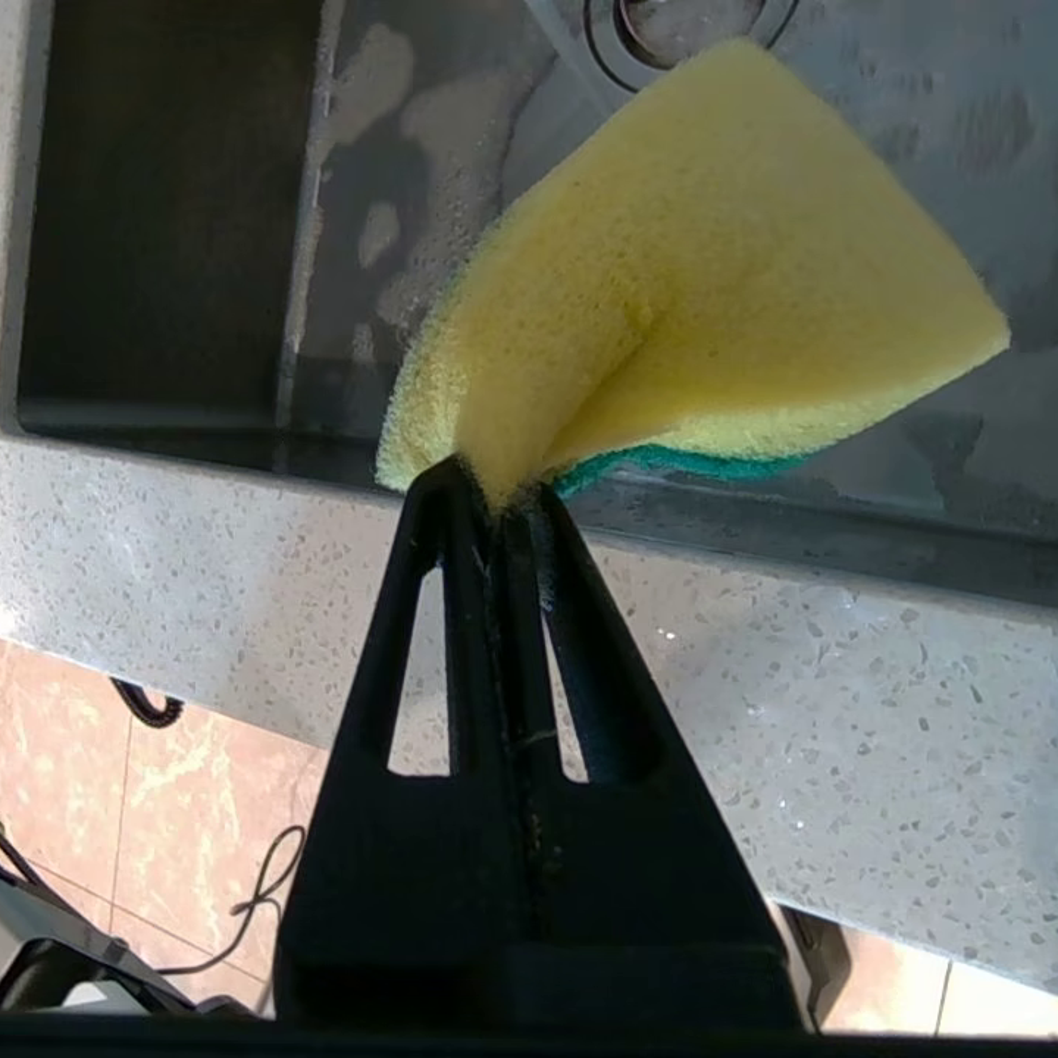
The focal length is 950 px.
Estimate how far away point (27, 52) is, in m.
0.46
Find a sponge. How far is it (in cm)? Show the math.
Position in the image: (713, 299)
Edges: (380, 477), (892, 178)
Span in the image = sqrt((892 - 380)**2 + (477 - 178)**2) = 593 px
Physical span ~ 8.2 cm
Distance = focal length * physical span / span in the image = 950 * 8.2 / 593 = 13.1 cm
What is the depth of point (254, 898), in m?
1.52
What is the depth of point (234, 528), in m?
0.39
